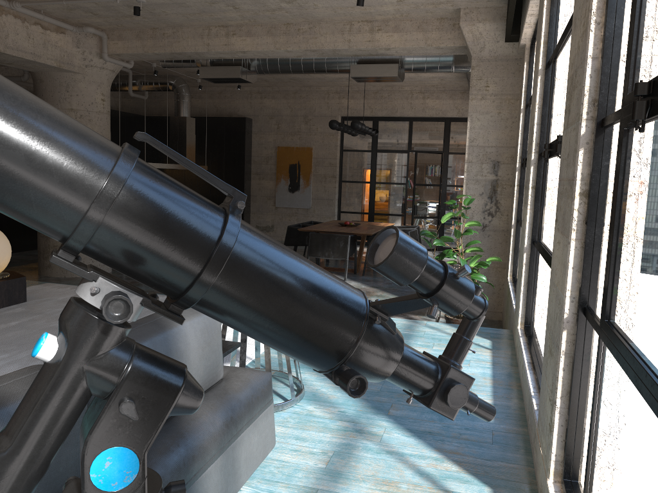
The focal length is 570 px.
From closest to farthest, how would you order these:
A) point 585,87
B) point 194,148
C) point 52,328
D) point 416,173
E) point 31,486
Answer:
point 31,486 → point 585,87 → point 52,328 → point 194,148 → point 416,173

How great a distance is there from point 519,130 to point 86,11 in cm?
560

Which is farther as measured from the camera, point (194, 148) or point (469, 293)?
point (194, 148)

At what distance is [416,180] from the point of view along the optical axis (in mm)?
13057

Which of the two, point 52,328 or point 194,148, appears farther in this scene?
point 194,148

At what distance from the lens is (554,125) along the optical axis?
334 cm

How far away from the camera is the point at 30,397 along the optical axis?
0.48 metres

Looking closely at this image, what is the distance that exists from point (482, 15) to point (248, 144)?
28.0 ft

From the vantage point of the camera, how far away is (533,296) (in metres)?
3.84

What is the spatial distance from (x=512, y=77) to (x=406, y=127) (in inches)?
272

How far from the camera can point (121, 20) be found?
769cm

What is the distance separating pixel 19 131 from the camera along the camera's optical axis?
1.40 ft

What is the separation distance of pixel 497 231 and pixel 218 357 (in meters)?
5.26

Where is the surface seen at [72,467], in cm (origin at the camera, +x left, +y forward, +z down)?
(66, 148, 57)

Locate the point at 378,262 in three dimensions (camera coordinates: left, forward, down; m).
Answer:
(-0.05, 0.54, 0.01)

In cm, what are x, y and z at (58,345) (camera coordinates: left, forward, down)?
(23, 49, 9)

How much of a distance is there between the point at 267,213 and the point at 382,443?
473 inches

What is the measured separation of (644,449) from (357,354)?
3.04 feet

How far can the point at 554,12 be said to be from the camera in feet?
12.6

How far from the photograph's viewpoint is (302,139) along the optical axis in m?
14.0

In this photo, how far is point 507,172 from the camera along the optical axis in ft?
22.2

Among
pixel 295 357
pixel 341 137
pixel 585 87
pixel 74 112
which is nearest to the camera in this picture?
pixel 295 357

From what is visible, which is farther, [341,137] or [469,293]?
[341,137]
